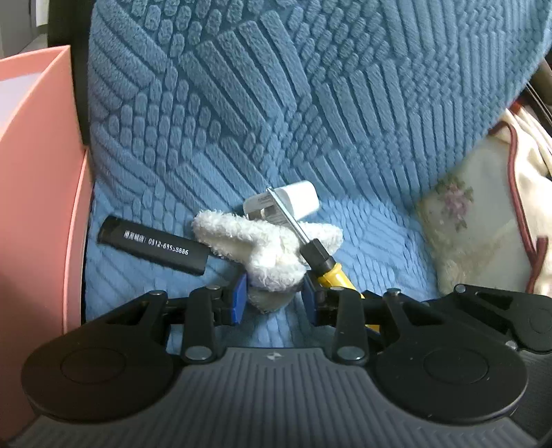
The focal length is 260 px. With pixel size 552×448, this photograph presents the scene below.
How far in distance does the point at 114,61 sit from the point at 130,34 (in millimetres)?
18

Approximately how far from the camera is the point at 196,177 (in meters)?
0.177

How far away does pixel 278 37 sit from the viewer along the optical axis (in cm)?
11.9

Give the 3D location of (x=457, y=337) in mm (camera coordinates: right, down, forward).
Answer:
(54, 35, 57)

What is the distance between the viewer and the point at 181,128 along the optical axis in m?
0.150

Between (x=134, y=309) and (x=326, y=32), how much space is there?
0.170m

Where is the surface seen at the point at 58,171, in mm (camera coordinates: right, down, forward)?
(-122, -26, 104)

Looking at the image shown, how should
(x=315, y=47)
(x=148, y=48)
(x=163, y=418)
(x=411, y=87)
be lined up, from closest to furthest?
(x=163, y=418) < (x=148, y=48) < (x=315, y=47) < (x=411, y=87)

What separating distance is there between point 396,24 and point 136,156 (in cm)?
19.3

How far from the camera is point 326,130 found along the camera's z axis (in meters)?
0.187

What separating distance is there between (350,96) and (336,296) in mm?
138

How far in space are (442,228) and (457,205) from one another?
3.6 cm

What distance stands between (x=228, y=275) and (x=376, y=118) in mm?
168

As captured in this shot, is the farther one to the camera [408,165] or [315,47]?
[408,165]

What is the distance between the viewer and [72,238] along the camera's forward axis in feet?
0.404

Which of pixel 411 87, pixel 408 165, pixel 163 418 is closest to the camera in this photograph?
pixel 163 418

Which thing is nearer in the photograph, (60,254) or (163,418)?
(163,418)

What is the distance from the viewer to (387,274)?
248 millimetres

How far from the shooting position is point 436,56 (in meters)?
0.138

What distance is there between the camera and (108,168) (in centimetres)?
15.1

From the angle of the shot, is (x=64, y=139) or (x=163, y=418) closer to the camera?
(x=163, y=418)

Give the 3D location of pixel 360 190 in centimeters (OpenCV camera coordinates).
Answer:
(9.1, -3.1, 26.8)

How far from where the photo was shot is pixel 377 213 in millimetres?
283
